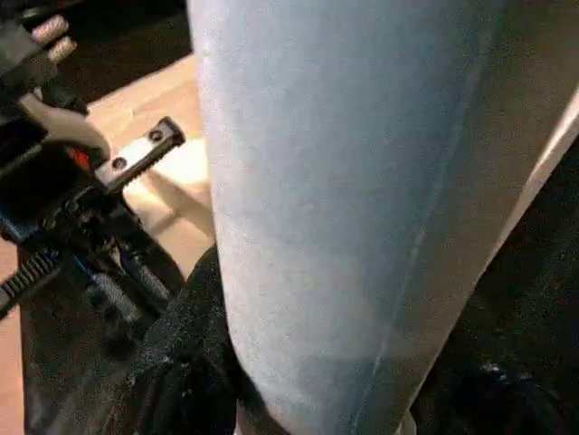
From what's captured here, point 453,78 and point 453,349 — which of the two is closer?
point 453,78

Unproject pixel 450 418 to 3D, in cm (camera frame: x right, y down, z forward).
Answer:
(3.2, 3.9, 7.0)

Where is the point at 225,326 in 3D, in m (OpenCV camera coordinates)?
(-0.013, 0.022, 0.074)

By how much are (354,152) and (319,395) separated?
0.162 feet

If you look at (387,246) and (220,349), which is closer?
(387,246)

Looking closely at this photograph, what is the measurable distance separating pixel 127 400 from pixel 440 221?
5.7 centimetres

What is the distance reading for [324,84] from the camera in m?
0.040

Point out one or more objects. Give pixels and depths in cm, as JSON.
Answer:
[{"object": "tube", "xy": [345, 182], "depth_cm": 4.5}]

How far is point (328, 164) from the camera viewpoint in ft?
0.145

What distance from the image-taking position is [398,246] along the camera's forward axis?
0.162 ft

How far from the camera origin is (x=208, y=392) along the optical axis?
0.216ft

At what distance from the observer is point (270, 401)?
74 mm

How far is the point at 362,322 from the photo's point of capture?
5.7 cm

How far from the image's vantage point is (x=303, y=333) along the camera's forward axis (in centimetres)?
6.1

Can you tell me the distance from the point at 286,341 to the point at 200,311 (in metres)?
0.022

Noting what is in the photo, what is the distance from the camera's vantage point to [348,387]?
0.219 ft

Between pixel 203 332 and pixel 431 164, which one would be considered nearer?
pixel 431 164
